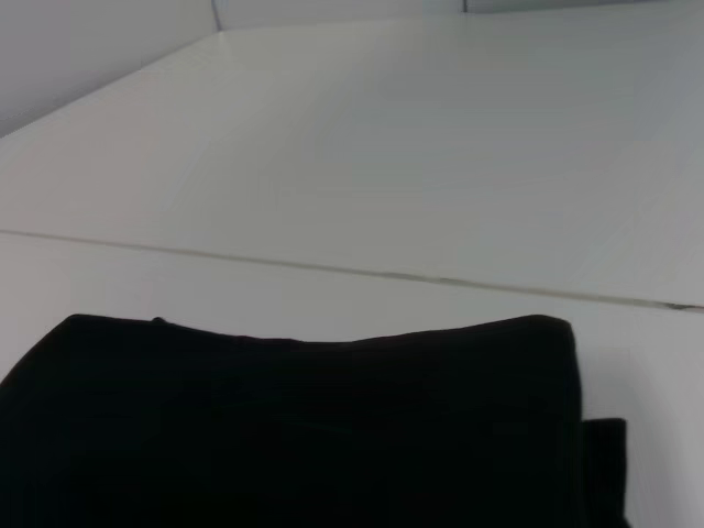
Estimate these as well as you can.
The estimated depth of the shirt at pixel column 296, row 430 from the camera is 0.270 m.
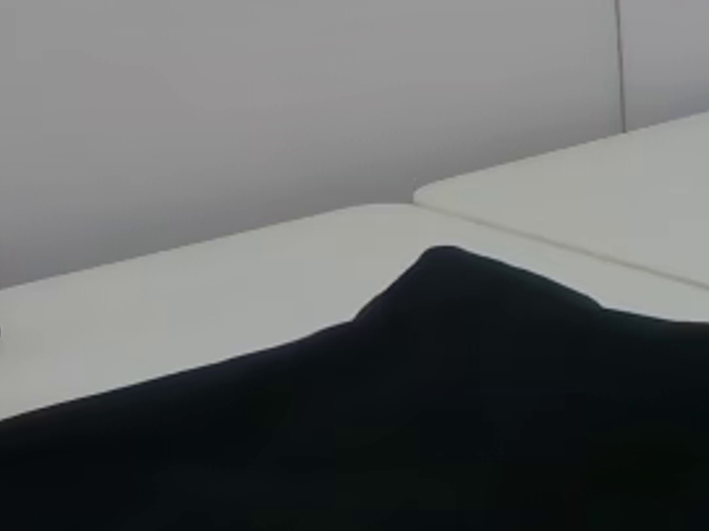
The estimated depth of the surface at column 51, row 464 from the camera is 0.507 m.
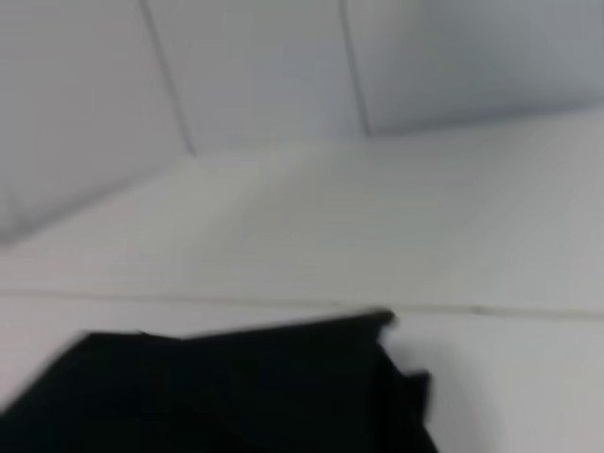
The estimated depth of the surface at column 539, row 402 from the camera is 0.295 m.
